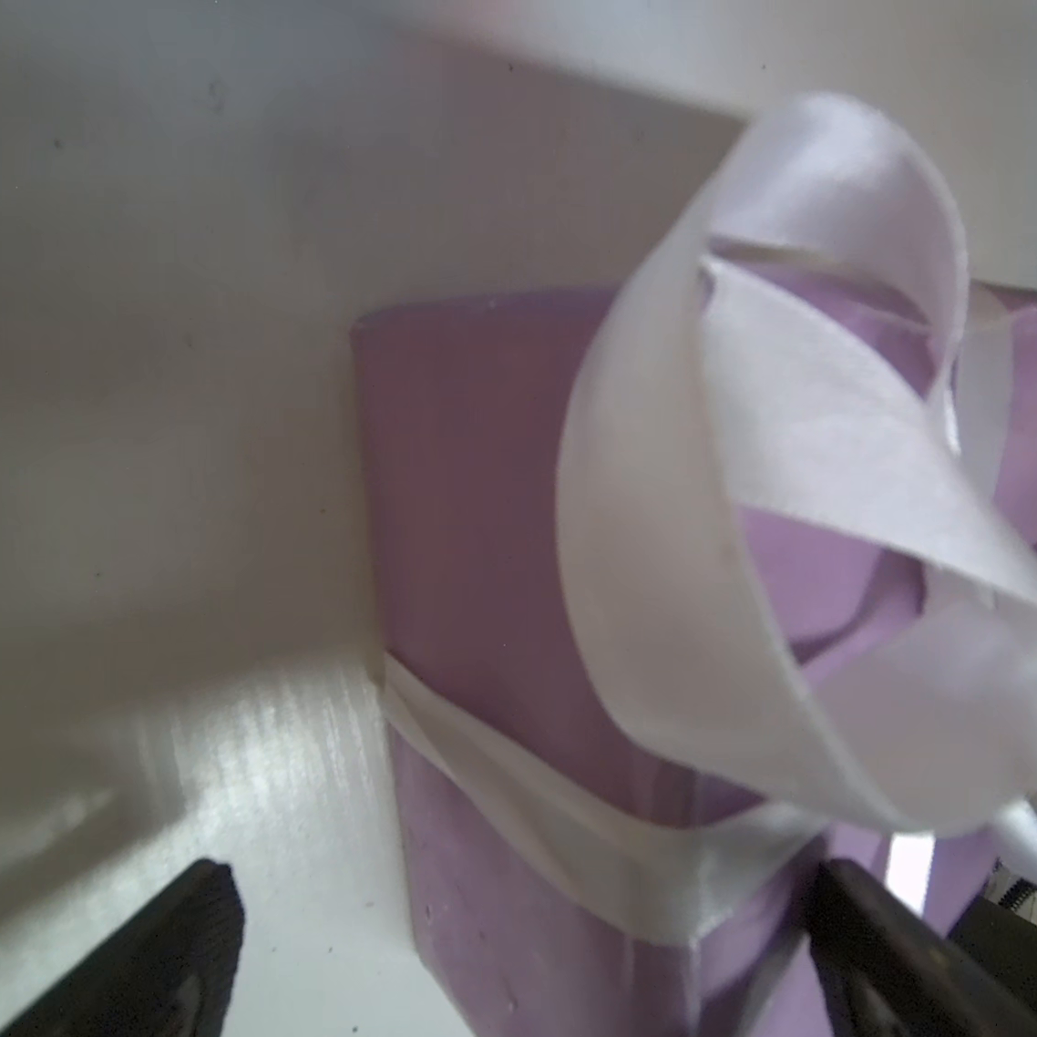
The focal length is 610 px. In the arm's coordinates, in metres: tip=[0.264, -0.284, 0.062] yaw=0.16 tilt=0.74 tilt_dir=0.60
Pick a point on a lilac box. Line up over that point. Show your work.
Lilac box: pixel (571, 1004)
Where the gripper would land: (526, 891)
Error right in the picture ≈ 0.000 m
Error up in the picture ≈ -0.012 m
Picture right, in the arm's axes = (cos(yaw), sin(yaw)) = (cos(0.16), sin(0.16)) = (0.987, 0.159)
Picture up, in the arm's axes = (-sin(yaw), cos(yaw)) = (-0.159, 0.987)
Move = error right * picture right + error up * picture up = 0.000 * (0.987, 0.159) + (-0.012) * (-0.159, 0.987) = (0.002, -0.012) m
New position = tip + move = (0.264, -0.284) + (0.002, -0.012) = (0.266, -0.296) m
Length of the move = sqrt(0.002^2 + (-0.012)^2) = 0.012 m
Lined up already (within 0.02 m)? 0.012 < 0.02, so yes
